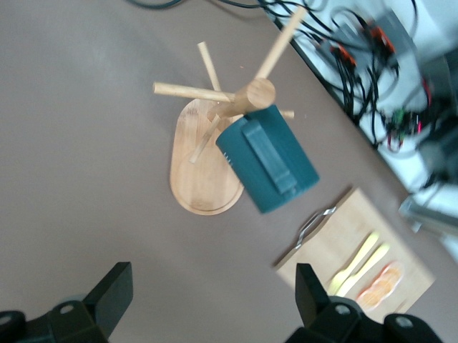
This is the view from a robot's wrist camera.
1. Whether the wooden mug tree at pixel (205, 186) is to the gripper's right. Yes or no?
no
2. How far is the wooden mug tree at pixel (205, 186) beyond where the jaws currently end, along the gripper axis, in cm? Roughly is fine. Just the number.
35
